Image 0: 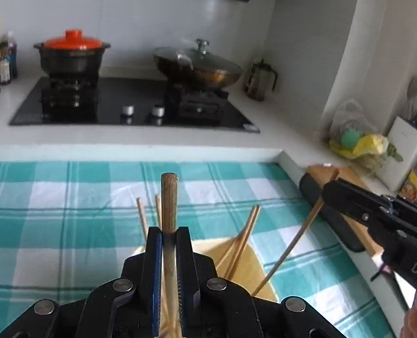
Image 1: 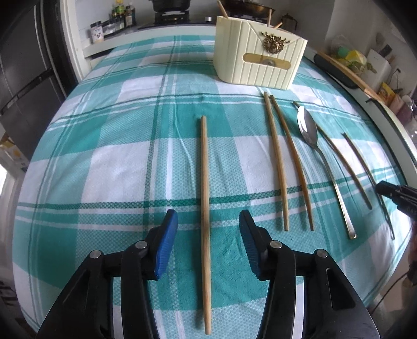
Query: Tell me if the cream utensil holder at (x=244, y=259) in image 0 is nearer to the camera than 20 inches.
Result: Yes
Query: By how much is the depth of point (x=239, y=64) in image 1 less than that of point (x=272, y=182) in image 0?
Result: 19.0 inches
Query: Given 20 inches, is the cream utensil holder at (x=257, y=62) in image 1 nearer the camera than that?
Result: Yes
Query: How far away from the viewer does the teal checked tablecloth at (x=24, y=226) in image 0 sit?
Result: Approx. 14.5 inches
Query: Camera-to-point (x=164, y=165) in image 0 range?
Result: Approx. 24.9 inches
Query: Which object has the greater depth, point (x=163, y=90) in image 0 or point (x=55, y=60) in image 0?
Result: Point (x=163, y=90) in image 0
